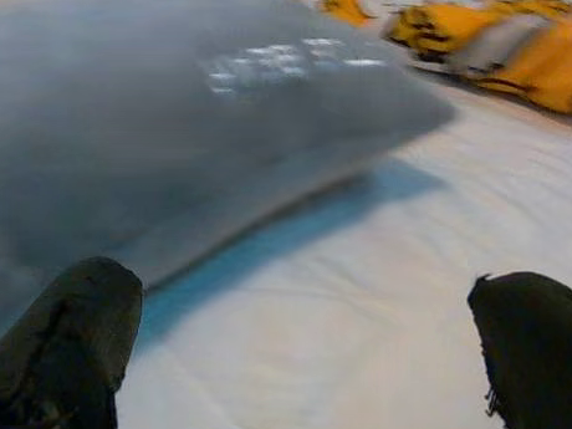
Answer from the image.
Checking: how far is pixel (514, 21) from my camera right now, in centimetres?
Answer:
Estimated at 49.2 centimetres.
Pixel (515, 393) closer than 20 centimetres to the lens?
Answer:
yes
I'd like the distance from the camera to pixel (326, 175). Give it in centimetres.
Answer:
31.8 centimetres, roughly.
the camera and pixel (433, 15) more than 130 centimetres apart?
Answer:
no
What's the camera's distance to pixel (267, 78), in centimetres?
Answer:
Roughly 27.6 centimetres.
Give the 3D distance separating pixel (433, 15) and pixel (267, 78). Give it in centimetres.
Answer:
Looks like 32.8 centimetres.
